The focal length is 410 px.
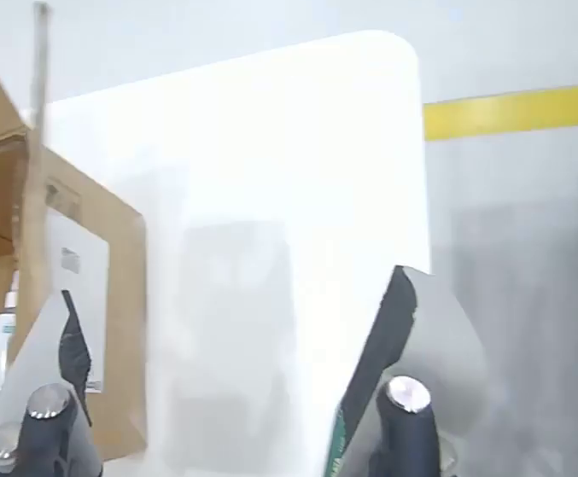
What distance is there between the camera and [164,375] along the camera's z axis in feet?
1.182

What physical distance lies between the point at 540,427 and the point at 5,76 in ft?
6.531

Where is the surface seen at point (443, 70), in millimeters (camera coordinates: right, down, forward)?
(368, -407, 1093)

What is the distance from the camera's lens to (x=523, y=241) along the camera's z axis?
0.917m

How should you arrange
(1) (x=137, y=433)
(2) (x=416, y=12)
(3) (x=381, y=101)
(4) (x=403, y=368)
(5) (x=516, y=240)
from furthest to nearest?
(2) (x=416, y=12)
(5) (x=516, y=240)
(3) (x=381, y=101)
(1) (x=137, y=433)
(4) (x=403, y=368)

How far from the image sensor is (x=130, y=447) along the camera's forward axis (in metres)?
0.314

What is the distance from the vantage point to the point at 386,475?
0.070 m

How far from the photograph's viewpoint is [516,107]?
1.016m

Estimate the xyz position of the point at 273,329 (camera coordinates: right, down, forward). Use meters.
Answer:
(-0.016, 0.079, 0.353)

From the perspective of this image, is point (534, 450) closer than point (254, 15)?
Yes

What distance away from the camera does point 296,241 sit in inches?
14.71

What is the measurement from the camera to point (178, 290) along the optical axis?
0.384m

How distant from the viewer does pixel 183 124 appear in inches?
17.42

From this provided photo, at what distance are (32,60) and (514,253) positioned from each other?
1697 mm

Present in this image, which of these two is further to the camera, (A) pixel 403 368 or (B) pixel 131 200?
(B) pixel 131 200

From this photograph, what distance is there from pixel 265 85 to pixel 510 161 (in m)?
0.742

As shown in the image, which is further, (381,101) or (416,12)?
(416,12)

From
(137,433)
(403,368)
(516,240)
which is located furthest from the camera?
(516,240)

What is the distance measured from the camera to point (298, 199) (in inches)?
15.20

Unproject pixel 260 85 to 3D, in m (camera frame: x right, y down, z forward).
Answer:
(-0.032, -0.154, 0.434)

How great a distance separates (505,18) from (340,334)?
1.090 m

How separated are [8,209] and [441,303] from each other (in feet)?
1.266

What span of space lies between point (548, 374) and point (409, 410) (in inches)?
36.15
